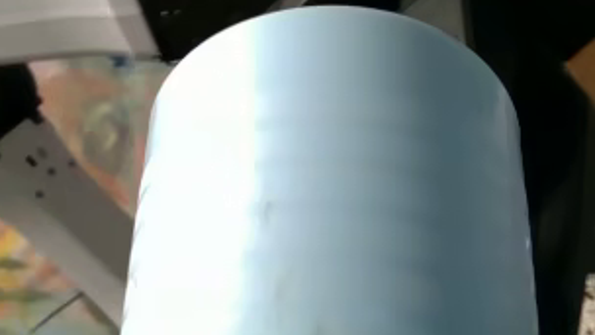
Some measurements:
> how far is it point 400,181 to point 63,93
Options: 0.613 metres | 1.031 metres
1.031 metres
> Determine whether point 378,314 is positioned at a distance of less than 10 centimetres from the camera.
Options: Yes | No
Yes
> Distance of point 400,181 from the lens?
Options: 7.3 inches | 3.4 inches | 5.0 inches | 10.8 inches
3.4 inches
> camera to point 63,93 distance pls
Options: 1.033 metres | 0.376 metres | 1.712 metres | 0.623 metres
1.033 metres
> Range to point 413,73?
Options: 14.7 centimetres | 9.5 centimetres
9.5 centimetres
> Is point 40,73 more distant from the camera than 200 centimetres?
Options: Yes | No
No
